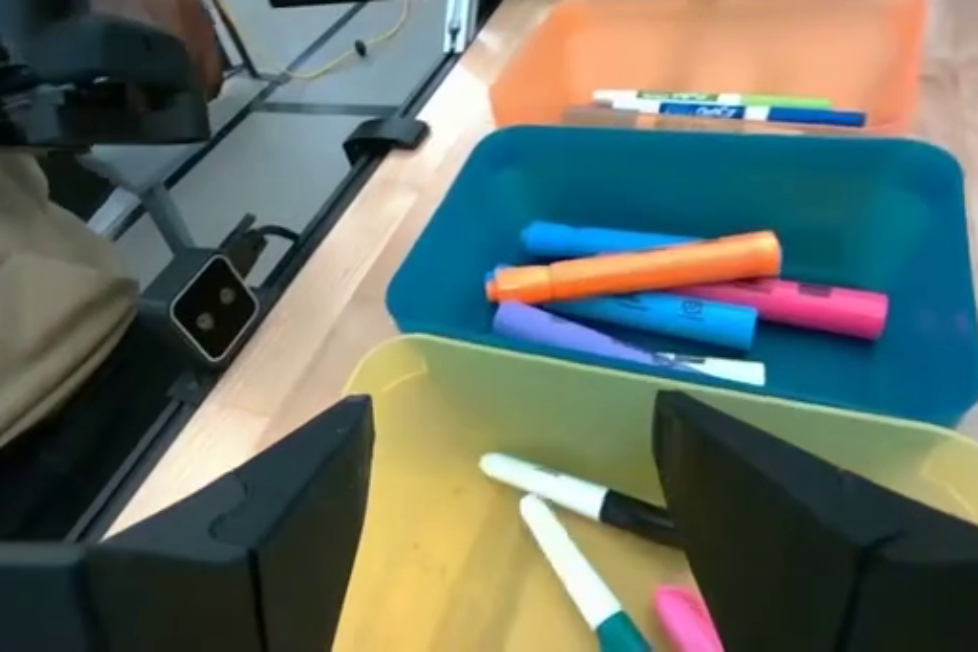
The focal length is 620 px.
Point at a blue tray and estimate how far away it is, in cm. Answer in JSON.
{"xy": [854, 195], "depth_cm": 24.7}
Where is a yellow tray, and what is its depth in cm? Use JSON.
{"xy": [455, 591], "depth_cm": 22.0}
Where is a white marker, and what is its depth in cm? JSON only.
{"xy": [604, 614], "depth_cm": 19.6}
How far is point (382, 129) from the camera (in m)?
0.436
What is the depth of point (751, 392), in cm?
17.7
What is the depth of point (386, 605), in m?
0.223
